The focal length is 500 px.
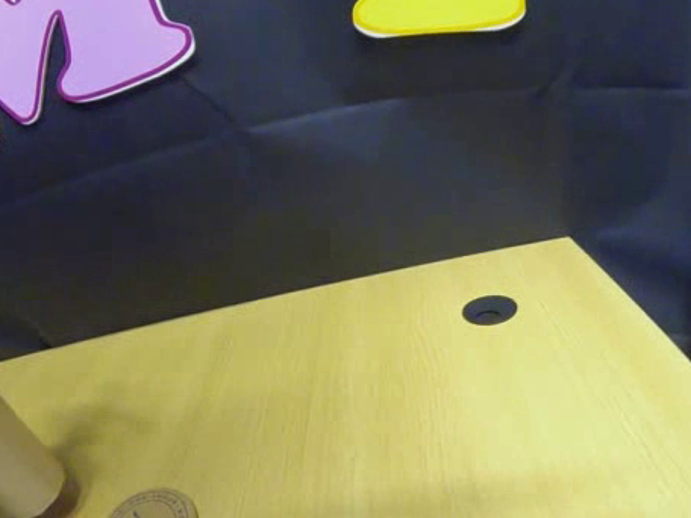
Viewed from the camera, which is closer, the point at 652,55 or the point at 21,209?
the point at 652,55

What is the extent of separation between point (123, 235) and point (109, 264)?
0.178 feet

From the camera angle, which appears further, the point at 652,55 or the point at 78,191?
the point at 78,191

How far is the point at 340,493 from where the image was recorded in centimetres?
28.7

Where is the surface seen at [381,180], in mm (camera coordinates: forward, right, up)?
(514, 36, 95)

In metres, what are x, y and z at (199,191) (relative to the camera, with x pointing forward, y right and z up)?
(0.516, -0.161, 0.086)

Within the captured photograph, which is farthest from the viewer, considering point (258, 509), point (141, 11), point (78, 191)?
point (78, 191)

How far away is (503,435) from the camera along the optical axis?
0.967ft

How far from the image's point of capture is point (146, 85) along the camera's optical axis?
440 millimetres

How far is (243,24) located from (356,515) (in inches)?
18.68

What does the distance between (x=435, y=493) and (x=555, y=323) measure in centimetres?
21.4

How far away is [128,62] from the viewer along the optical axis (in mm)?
421

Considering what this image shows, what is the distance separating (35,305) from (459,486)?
62.4 cm

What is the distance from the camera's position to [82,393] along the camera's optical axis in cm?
50.8

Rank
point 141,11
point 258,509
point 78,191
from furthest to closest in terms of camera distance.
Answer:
point 78,191 > point 141,11 > point 258,509

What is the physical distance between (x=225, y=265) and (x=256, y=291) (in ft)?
0.184

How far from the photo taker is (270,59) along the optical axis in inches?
17.23

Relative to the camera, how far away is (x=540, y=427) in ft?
0.948

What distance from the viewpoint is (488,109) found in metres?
0.464

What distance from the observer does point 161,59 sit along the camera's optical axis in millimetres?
425

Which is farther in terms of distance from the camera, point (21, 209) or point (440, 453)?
point (21, 209)

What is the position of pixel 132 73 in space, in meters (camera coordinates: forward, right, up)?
(0.429, -0.221, 0.217)

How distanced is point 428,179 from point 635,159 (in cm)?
24.0
